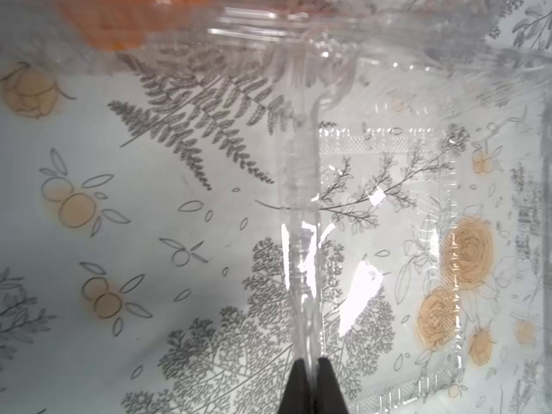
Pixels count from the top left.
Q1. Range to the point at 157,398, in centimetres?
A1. 12.7 cm

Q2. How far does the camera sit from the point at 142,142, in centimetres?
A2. 12.6 cm

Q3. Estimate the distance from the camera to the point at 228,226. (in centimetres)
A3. 13.3 cm

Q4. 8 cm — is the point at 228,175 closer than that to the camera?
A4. no

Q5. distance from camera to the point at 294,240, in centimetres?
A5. 13.9 cm

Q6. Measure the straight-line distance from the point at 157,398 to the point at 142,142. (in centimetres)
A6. 10.0 cm

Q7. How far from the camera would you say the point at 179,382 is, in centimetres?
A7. 12.9 cm

